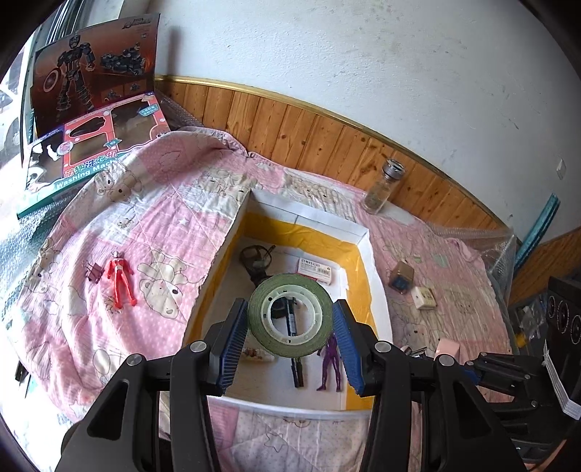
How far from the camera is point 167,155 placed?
472 millimetres

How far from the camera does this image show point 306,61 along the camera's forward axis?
0.485 metres

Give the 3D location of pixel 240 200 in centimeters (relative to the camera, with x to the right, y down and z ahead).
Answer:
(-12.2, -11.0, 52.4)

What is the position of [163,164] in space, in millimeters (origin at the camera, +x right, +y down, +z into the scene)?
(-323, -207, 475)

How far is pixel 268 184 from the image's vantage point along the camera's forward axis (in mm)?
615

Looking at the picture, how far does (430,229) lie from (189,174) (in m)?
0.883

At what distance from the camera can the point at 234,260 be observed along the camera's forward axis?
38.9 cm

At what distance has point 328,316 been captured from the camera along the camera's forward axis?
12.1 centimetres

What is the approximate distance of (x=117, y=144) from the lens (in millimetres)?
401

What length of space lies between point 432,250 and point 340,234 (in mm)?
496

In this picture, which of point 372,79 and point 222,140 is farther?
point 222,140

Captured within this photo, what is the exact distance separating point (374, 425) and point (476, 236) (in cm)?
107.4

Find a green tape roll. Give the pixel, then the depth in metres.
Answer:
(290, 315), 0.328 metres

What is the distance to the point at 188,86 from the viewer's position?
0.553 metres

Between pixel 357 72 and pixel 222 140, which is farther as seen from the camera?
pixel 222 140

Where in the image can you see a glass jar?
[382, 189]

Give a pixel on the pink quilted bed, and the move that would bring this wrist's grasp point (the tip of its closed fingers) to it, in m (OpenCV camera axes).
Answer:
[152, 225], offset (-0.277, -0.076, 0.256)

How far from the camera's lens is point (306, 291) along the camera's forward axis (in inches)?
4.83

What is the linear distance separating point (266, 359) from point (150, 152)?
50.0 centimetres

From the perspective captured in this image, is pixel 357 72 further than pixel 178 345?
Yes
